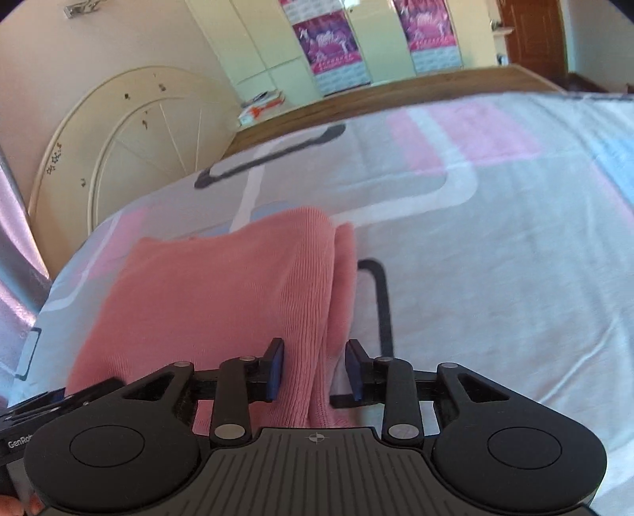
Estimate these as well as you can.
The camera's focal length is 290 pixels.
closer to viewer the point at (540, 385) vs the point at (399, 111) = point at (540, 385)
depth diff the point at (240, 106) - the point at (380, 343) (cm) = 179.0
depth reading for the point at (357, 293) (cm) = 21.0
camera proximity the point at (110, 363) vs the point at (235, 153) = point at (110, 363)
